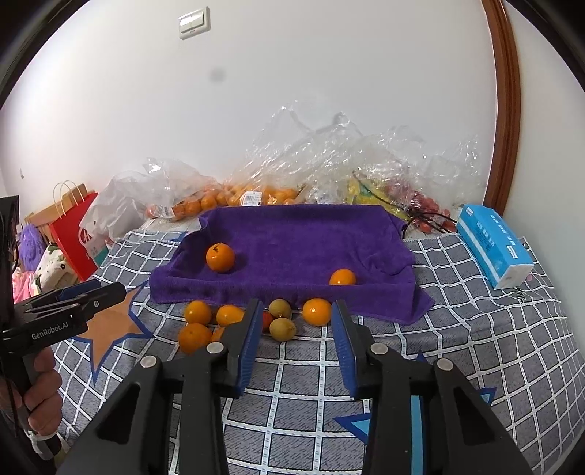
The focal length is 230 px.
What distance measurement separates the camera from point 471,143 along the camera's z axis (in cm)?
35.1

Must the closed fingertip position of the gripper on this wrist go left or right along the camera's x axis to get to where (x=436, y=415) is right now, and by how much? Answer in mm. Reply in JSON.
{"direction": "right", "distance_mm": 42}

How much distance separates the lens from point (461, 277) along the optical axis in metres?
0.273

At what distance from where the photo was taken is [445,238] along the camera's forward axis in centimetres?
33.9

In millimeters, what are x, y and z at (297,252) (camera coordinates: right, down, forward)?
(0, 6, 354)

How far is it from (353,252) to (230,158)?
0.388 meters

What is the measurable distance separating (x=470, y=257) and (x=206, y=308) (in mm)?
401

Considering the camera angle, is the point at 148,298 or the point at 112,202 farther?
the point at 112,202

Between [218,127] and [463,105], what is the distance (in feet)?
2.035

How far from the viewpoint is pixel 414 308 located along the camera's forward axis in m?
0.244

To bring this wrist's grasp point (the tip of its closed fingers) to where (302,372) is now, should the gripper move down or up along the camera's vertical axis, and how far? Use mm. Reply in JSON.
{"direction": "down", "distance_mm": 88}

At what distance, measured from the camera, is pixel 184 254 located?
31.6cm

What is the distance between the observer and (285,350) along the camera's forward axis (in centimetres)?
22.1

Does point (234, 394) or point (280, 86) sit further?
point (280, 86)

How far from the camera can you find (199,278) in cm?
31.7

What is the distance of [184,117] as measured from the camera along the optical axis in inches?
18.02

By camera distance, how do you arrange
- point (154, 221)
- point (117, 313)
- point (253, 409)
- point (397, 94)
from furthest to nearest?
point (154, 221)
point (397, 94)
point (117, 313)
point (253, 409)

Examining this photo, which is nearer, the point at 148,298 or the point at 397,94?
the point at 148,298

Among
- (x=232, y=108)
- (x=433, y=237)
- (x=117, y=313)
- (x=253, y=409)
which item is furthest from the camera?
(x=232, y=108)

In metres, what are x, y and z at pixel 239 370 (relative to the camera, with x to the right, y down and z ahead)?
(-0.020, 0.042, 0.068)

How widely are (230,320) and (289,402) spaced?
0.110 metres

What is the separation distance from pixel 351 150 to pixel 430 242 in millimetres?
232

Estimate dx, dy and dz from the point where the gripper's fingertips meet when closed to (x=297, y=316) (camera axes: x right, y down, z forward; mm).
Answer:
(-1, 45, 133)

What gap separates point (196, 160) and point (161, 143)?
0.428 ft

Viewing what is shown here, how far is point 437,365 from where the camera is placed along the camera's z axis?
2.46 inches

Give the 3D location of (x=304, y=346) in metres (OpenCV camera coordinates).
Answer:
(0.008, 0.103, 0.221)

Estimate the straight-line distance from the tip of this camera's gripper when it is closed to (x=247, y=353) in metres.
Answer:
0.056
